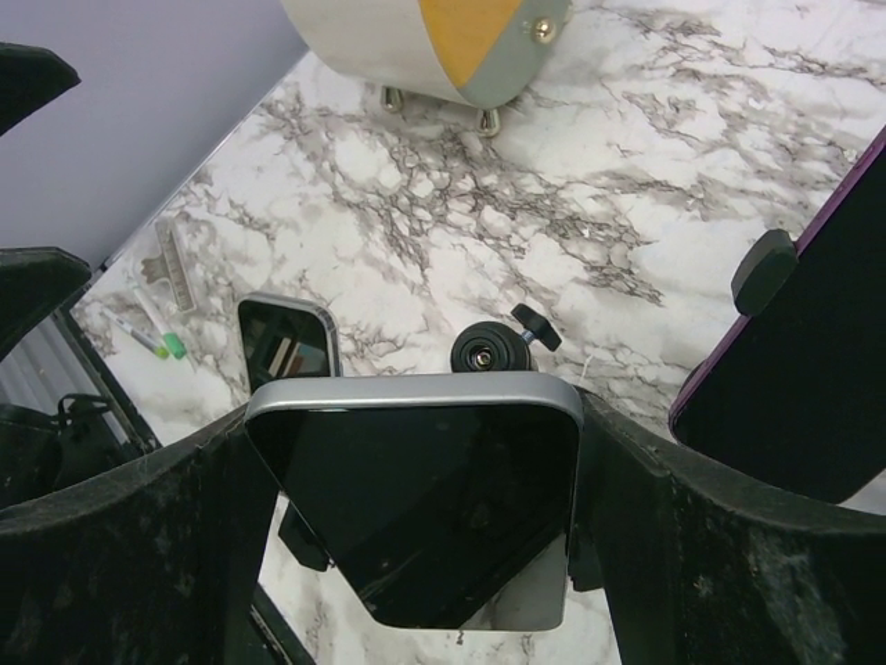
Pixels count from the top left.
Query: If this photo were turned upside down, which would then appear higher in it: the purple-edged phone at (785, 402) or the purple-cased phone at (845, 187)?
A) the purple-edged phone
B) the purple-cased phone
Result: A
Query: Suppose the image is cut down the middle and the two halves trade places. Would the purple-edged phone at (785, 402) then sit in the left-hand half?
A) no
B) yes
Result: B
